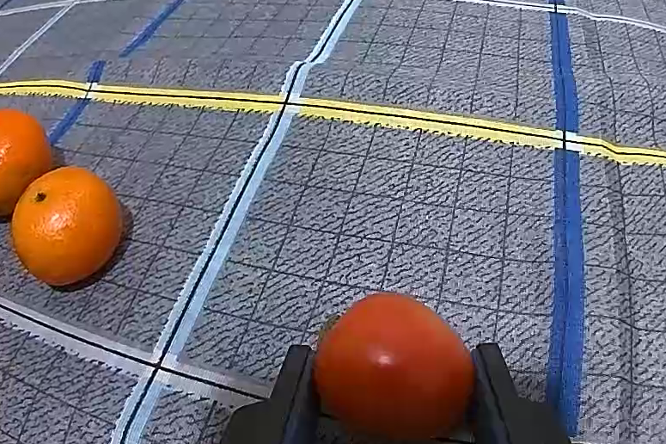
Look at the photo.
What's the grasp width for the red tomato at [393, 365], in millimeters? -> 33 mm.
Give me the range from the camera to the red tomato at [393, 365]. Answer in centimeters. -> 10 cm.
